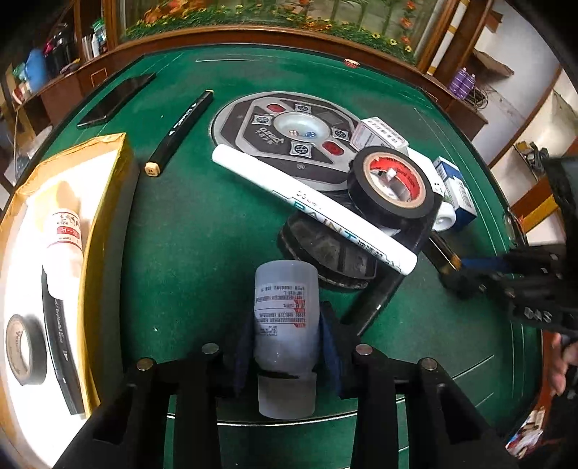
1. Estimate how far point column 398, row 87 lies from the yellow-edged box at column 105, row 202 in the physical scene.
62.6 centimeters
2. Is the tape roll at column 392, row 184 less than 7 centimeters away from where the picture was taken? Yes or no?
no
3. Tell me if point column 409, row 204 is farther away than the yellow-edged box at column 105, row 202. Yes or no?
yes
